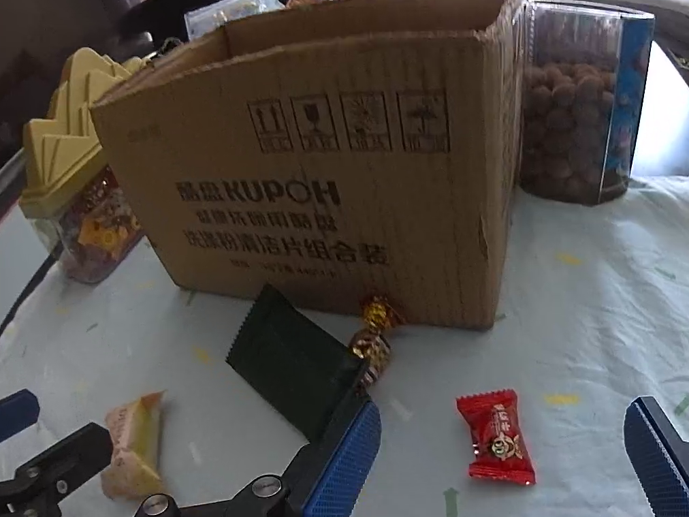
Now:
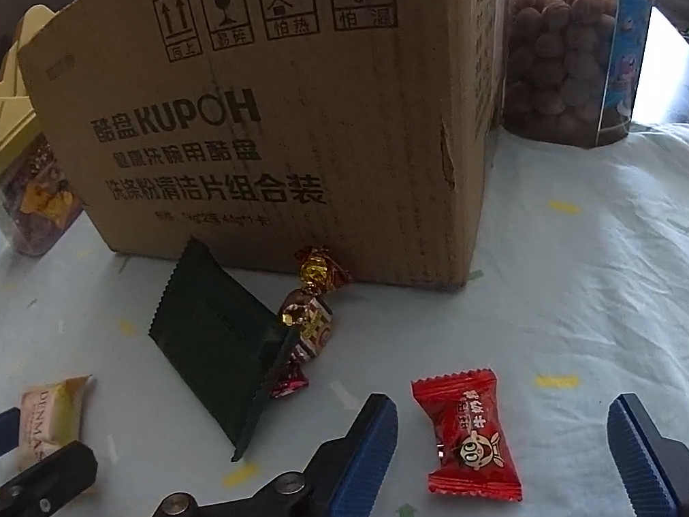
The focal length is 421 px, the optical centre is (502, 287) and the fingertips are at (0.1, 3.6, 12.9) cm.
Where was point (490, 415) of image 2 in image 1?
[513, 422]
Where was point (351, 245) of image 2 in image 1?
[405, 296]
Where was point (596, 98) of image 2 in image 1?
[598, 164]
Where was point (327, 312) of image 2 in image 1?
[386, 347]
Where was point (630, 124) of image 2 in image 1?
[628, 181]
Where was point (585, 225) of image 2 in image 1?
[586, 275]
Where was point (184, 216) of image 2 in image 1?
[260, 266]
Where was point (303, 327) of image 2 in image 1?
[370, 358]
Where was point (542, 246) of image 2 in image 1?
[551, 293]
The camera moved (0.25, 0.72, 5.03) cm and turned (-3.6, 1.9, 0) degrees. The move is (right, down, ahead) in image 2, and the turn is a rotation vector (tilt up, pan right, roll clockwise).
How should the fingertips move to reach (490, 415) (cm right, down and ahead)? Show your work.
Same point in image 1: (513, 422)
Lens distortion: too large to triangulate
Depth ~ 12.2 cm
Right of the camera = (x - centre x) * depth / focal length = (490 - 502) * 12.2 / 421 = -0.3 cm
Down from the camera = (y - centre y) * depth / focal length = (415 - 287) * 12.2 / 421 = 3.7 cm
From the fingertips = (right, down, depth) - fingertips = (-0.3, 3.7, 12.2) - (0.1, 3.6, 12.9) = (-0.4, 0.1, -0.7) cm
Between the fingers? yes
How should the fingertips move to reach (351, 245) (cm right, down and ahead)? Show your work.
Same point in image 1: (405, 296)
Lens distortion: too large to triangulate
Depth ~ 14.8 cm
Right of the camera ~ -5.6 cm
Down from the camera ~ -1.5 cm
From the fingertips = (right, down, depth) - fingertips = (-5.6, -1.5, 14.8) - (0.1, 3.6, 12.9) = (-5.7, -5.1, 1.9) cm
Between the fingers? no
